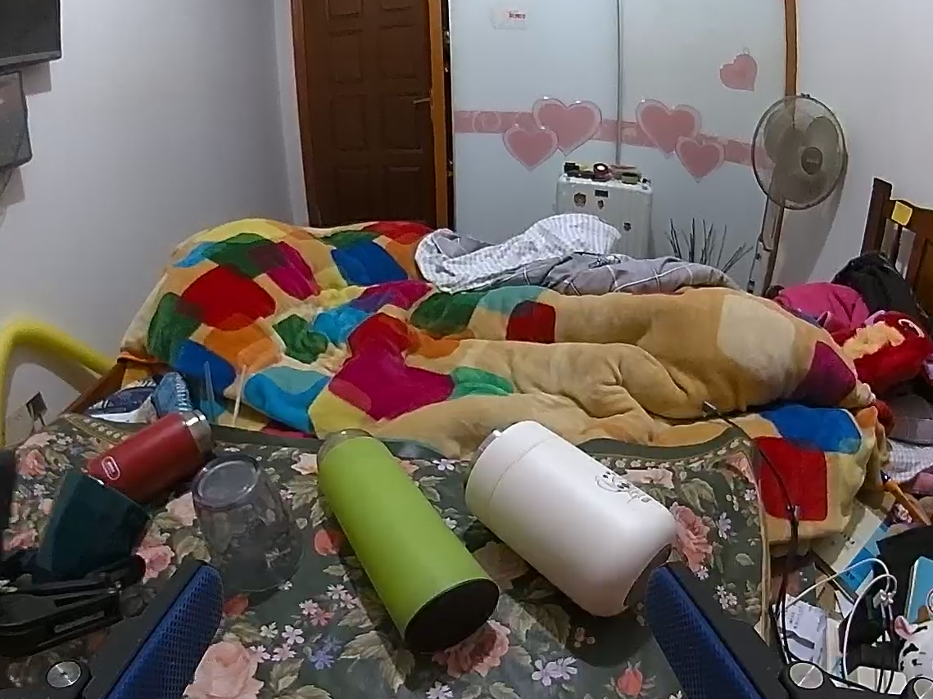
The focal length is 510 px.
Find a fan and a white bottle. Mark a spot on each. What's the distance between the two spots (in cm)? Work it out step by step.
Fan: at (797, 148), depth ≈ 115.2 cm
White bottle: at (588, 529), depth ≈ 28.4 cm
Offset in the image plane ≈ 149.2 cm
Depth offset = 115.2 - 28.4 = 86.8 cm
Total distance = sqrt(offset in the image plane^2 + depth offset^2) = sqrt(149.2^2 + 86.8^2) = 172.6 cm
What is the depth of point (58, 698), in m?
0.060
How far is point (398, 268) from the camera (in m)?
1.088
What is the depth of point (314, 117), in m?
2.439
